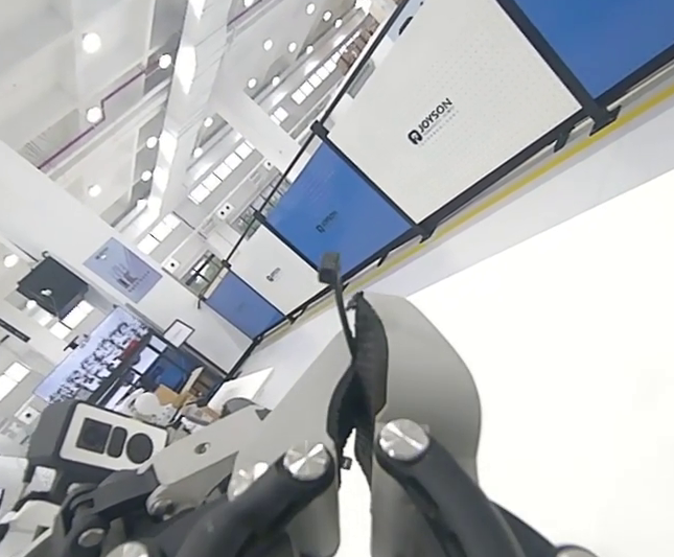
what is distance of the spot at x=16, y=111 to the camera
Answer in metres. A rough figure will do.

4.9m.

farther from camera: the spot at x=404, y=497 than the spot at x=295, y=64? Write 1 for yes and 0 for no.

0

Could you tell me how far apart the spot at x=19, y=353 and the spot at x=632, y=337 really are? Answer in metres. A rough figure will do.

6.1m.

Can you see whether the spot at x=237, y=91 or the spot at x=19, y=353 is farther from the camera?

The spot at x=237, y=91.

